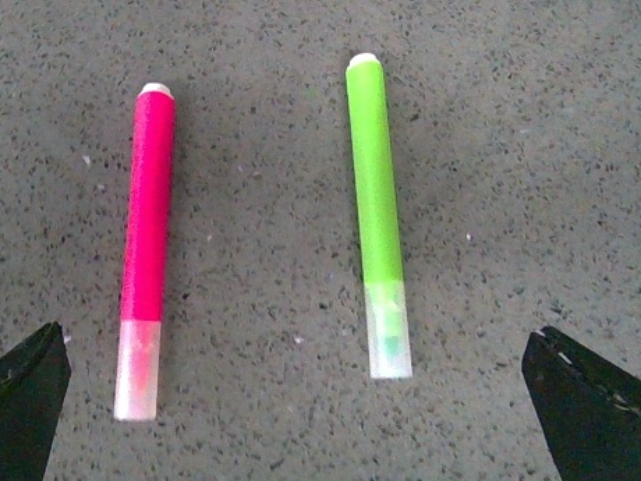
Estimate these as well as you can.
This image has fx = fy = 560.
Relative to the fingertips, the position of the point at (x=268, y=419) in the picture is lower.
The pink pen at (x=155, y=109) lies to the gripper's left.
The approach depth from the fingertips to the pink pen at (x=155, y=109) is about 13.8 centimetres.
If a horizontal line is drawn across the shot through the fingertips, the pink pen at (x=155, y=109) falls above it.
